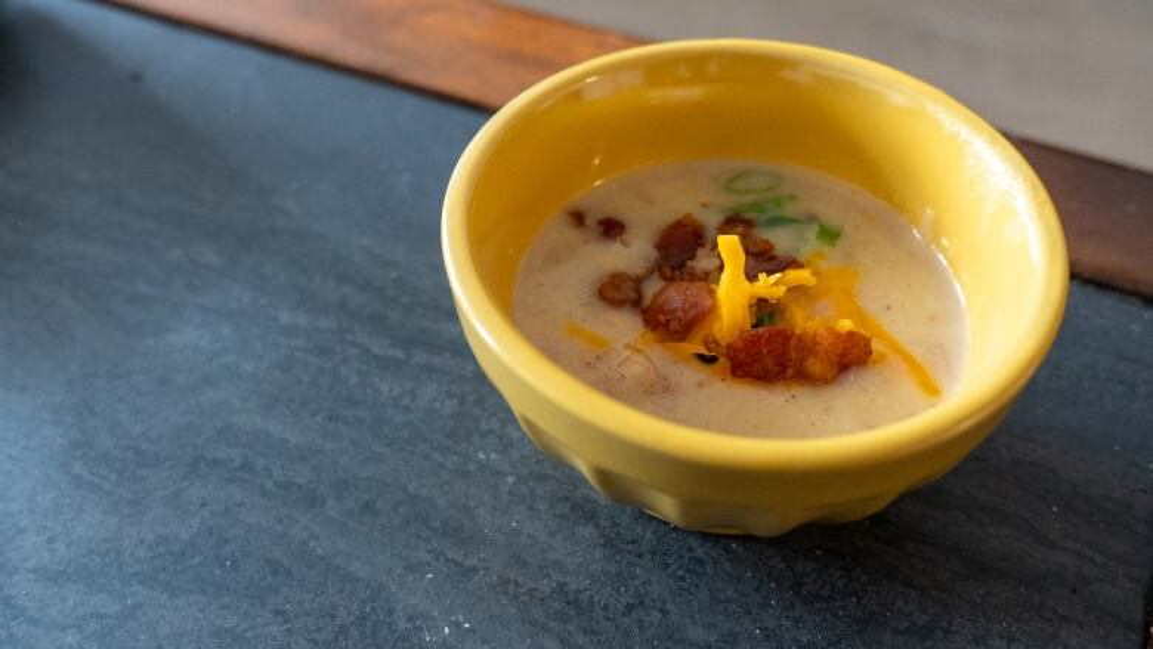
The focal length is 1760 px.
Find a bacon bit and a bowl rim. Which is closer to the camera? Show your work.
Bacon bit: pixel (797, 354), depth ≈ 35.4 cm
Bowl rim: pixel (733, 442), depth ≈ 31.3 cm
Depths: 31.3 < 35.4
Closer: bowl rim
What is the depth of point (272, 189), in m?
0.466
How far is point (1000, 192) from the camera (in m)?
0.365
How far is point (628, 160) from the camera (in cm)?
40.9
